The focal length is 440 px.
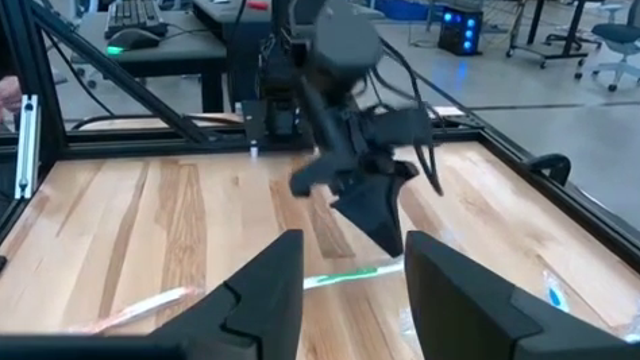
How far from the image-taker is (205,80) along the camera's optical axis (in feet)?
3.503

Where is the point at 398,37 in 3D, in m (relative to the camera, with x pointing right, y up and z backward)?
(0.993, 1.802, -5.505)

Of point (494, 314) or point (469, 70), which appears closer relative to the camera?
point (494, 314)

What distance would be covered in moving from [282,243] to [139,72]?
1.025 meters

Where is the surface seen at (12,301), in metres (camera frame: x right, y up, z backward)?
(-0.301, -0.119, -0.423)

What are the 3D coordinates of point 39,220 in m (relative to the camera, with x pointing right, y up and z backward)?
(-0.350, -0.051, -0.541)

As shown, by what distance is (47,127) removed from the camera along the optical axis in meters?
0.648

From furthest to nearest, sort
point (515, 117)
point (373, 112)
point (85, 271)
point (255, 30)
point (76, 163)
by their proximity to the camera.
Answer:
point (515, 117) > point (255, 30) > point (76, 163) > point (85, 271) > point (373, 112)

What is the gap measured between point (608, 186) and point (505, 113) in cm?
108.5

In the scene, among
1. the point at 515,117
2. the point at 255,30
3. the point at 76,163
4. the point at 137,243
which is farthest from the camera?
the point at 515,117

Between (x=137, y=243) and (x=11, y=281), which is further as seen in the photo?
(x=137, y=243)

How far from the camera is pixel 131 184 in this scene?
62.7 cm

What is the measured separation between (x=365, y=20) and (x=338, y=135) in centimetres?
10.5

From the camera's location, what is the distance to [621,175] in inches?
104.25

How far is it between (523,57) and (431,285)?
18.280 ft

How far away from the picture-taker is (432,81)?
13.235 feet

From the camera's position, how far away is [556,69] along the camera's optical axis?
4599 mm

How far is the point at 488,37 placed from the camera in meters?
5.378

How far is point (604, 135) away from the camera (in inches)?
125.53

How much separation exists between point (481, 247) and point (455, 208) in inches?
3.45

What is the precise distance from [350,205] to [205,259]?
0.618ft

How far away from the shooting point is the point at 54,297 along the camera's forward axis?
0.432 metres

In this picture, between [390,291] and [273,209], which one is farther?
[273,209]
